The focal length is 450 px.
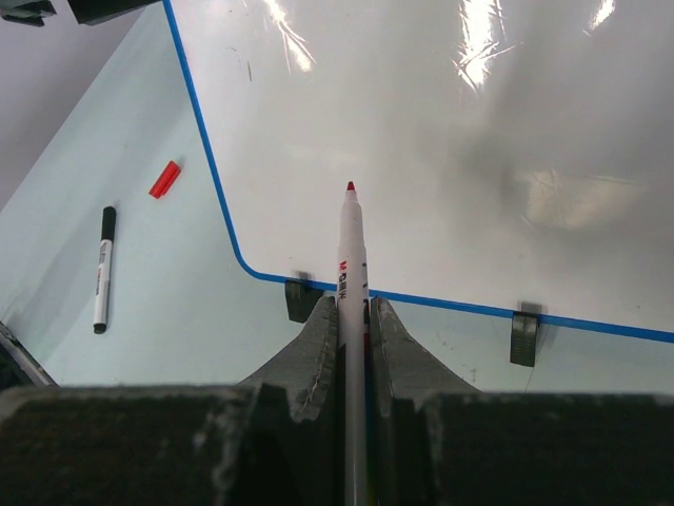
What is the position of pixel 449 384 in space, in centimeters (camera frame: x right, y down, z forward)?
(2.0, 2.3, 7.8)

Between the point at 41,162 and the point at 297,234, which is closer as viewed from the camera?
the point at 297,234

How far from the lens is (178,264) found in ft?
1.381

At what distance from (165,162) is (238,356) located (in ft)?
0.824

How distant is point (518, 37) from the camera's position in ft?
0.631

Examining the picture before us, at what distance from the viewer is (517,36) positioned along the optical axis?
0.193 m

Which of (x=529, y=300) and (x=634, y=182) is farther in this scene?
(x=529, y=300)

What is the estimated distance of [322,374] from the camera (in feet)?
0.273

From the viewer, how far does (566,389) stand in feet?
0.789

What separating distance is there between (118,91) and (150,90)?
6.7 cm

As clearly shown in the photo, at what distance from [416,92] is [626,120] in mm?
95

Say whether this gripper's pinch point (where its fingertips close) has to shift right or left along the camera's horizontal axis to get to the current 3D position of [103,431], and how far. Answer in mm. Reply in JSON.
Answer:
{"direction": "left", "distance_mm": 24}

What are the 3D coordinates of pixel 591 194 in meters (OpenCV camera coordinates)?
(0.119, -0.027, 0.206)

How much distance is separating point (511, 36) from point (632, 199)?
9.1 cm

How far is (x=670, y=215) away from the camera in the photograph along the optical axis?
193mm

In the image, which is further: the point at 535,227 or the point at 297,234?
the point at 297,234

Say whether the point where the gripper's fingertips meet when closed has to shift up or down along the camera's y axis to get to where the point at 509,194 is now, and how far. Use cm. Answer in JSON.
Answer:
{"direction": "up", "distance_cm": 4.7}

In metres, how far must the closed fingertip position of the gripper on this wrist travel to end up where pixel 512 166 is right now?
0.121

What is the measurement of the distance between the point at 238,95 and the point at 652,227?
0.232 metres

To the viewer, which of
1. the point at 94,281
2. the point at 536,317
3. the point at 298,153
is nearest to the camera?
the point at 536,317

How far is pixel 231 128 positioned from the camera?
28.8cm

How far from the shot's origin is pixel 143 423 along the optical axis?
0.034m

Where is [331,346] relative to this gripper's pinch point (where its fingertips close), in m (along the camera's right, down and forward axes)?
(-0.008, 0.002, -0.051)

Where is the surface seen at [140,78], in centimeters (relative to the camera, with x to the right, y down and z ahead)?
(-25.2, -22.4, 59.2)

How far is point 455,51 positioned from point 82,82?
26.41 inches

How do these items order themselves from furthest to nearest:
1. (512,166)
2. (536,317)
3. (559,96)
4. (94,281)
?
(94,281), (536,317), (512,166), (559,96)

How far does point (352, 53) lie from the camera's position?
0.231 m
